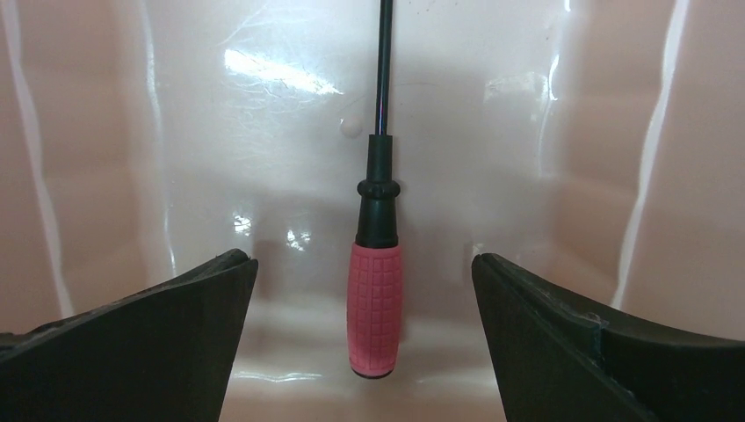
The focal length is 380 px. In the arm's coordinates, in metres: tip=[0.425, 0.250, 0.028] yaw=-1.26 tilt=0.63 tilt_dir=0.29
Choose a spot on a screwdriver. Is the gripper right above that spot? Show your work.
Screwdriver: at (375, 303)
Where the gripper would land: (361, 257)
Offset right in the picture ≈ 0.005 m
Offset up in the picture ≈ -0.016 m
Picture right, in the arm's axes = (cos(yaw), sin(yaw)) = (cos(-1.26), sin(-1.26)) = (0.306, -0.952)
Picture up, in the arm's axes = (-sin(yaw), cos(yaw)) = (0.952, 0.306)
Move = offset right × picture right + offset up × picture up = 0.005 × (0.306, -0.952) + (-0.016) × (0.952, 0.306) = (-0.014, -0.010) m
Target = tip + move = (0.425, 0.250) + (-0.014, -0.010) = (0.411, 0.240) m
Length of the move = √((-0.014)² + (-0.010)²) = 0.017 m
Lined up (within 0.02 m)? 0.017 < 0.02, so yes
